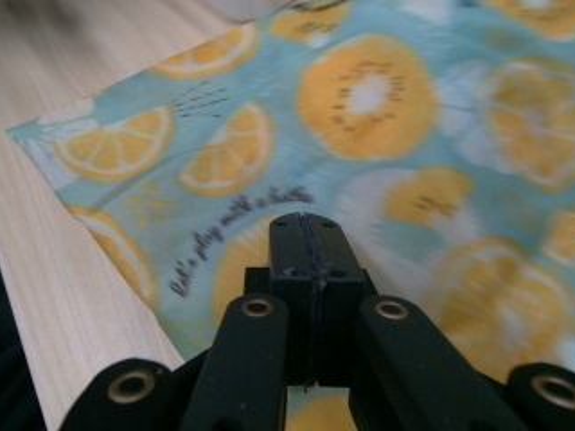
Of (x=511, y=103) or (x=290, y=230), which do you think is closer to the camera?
(x=290, y=230)

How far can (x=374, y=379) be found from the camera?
0.221 feet

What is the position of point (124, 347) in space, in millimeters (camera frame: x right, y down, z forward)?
(-70, 57, 164)

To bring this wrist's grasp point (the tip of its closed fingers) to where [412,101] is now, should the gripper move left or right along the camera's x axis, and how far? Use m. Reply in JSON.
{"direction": "right", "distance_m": 0.043}

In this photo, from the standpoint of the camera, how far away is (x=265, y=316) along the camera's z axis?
6.9cm

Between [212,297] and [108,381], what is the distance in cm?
5.1

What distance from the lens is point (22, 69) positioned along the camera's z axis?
276 mm

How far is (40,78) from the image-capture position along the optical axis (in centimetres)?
26.8

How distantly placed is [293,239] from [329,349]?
26mm

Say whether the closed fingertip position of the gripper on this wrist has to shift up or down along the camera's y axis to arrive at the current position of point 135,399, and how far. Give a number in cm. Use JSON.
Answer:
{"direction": "down", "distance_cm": 1.9}

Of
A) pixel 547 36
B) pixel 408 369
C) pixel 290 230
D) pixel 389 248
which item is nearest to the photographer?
pixel 408 369

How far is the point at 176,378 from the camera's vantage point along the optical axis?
0.059 metres

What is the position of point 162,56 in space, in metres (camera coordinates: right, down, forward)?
(-0.085, -0.108, 0.260)

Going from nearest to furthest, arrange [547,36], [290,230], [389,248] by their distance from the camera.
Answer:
[290,230]
[389,248]
[547,36]

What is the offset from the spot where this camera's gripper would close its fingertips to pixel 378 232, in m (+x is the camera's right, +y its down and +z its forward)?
(0.028, -0.001, 0.016)

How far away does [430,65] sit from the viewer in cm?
14.9

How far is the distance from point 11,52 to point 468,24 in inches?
12.53

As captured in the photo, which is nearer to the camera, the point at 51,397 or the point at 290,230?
the point at 290,230

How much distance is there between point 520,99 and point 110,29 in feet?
0.907

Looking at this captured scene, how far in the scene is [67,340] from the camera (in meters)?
0.169

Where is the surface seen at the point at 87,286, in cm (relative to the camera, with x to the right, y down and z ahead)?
(-9.6, 3.4, 18.1)

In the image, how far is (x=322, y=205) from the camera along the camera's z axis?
13.1 cm

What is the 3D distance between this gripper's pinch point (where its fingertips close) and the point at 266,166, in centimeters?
3.2

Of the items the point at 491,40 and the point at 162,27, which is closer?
the point at 491,40

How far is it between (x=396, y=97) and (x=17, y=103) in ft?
0.838

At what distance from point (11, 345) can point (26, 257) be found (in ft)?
0.284

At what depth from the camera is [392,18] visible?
0.511 feet
